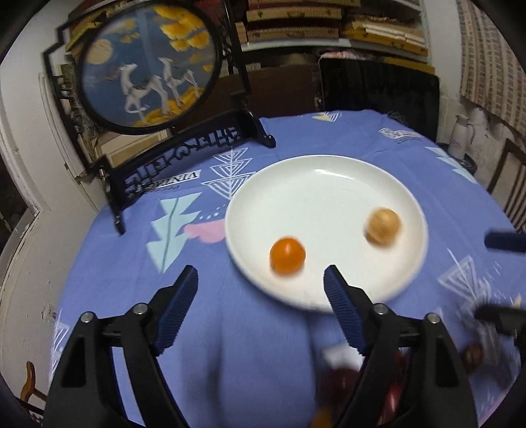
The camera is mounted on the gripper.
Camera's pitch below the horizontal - 43 deg
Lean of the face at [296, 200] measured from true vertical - 87 deg
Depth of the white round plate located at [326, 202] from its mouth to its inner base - 3.2 cm
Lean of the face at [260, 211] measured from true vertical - 67 deg
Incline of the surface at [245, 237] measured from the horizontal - 41 deg
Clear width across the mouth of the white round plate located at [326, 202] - 24.5 cm
